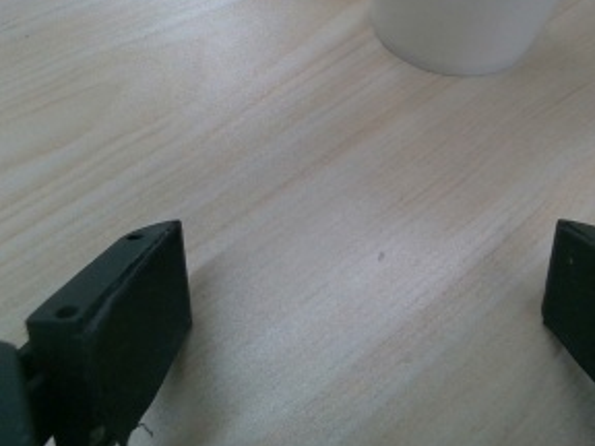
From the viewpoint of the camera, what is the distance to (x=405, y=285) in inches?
4.22

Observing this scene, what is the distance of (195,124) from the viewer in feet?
0.447

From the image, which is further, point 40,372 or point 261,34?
point 261,34

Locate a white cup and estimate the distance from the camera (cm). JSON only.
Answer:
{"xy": [467, 17], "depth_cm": 12.3}

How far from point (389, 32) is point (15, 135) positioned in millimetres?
120

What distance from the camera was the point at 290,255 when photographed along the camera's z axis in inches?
4.48

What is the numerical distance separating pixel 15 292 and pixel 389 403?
9.3 cm

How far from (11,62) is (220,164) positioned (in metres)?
0.085

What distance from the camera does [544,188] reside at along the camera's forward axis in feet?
0.385

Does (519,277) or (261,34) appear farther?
(261,34)

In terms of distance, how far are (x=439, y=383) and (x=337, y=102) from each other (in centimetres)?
8.5

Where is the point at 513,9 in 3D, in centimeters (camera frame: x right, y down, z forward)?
(6.0, -5.9, 11.9)

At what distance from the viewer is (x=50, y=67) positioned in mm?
151

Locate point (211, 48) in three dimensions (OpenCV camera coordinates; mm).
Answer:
(-29, -59, 151)

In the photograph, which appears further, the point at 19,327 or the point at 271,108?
the point at 271,108

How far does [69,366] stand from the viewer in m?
0.062

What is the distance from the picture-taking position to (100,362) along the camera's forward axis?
64mm

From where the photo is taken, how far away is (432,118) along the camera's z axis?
0.131 meters
